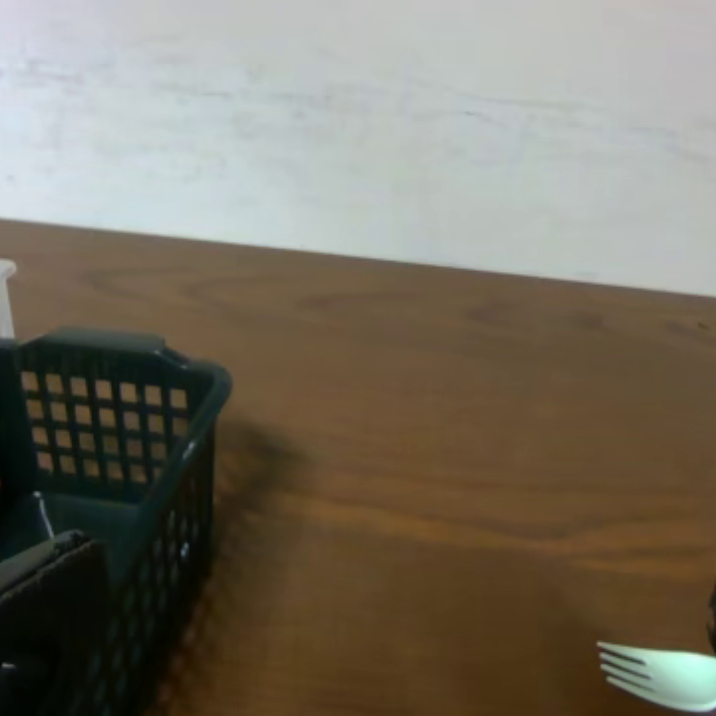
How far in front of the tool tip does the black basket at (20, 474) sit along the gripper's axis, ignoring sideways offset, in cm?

19.4 cm

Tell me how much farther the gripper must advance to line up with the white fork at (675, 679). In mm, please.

116 mm

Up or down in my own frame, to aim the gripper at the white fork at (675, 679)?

Down

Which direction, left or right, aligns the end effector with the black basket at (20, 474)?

Left

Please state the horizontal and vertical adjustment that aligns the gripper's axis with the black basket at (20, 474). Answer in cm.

Left 19.4 cm, then down 11.6 cm

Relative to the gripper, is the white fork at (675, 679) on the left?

No

